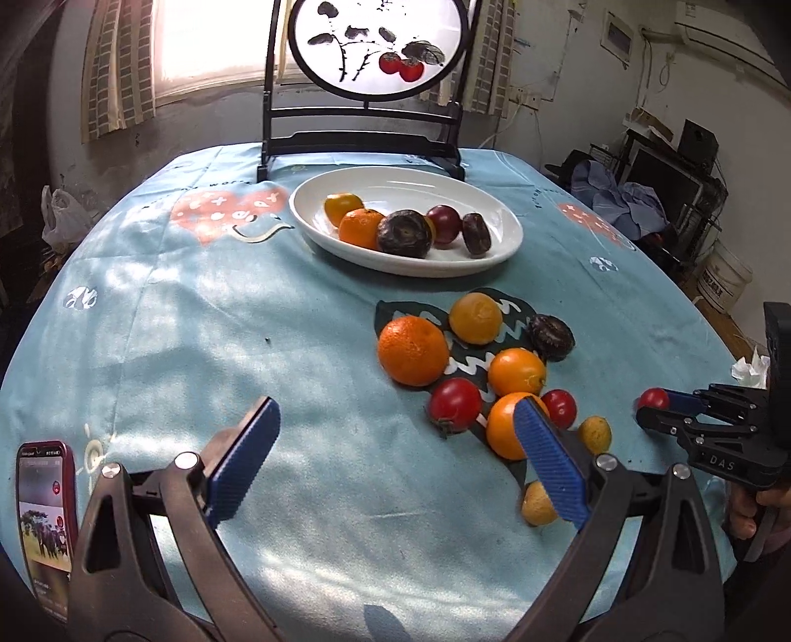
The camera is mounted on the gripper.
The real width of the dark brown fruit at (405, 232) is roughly 43mm.
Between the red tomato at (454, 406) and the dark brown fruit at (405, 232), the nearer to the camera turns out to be the red tomato.
